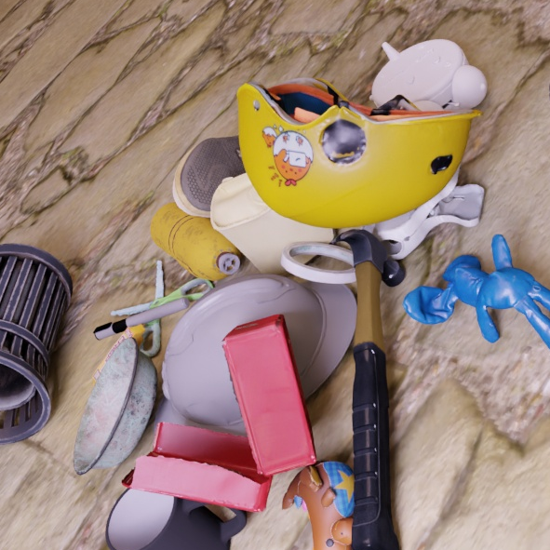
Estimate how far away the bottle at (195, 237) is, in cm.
109.4
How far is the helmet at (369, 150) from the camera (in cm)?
85.4
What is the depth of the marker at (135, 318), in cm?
107.8
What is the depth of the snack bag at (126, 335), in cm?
105.6
